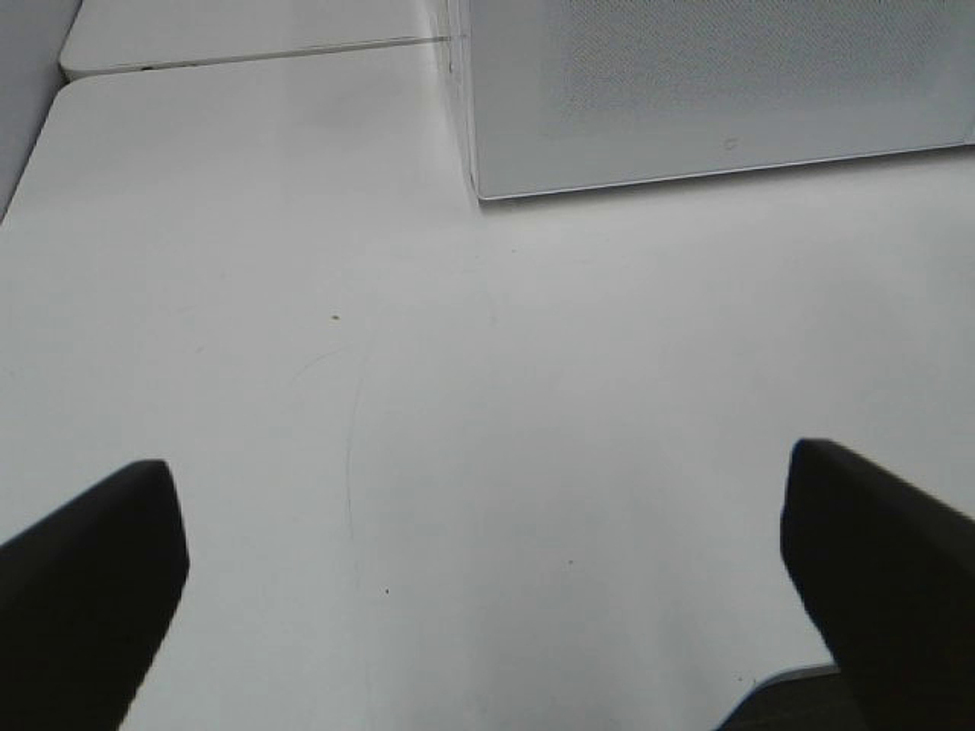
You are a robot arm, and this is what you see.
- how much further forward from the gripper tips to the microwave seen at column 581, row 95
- 369 millimeters
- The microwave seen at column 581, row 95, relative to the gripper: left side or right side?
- Right
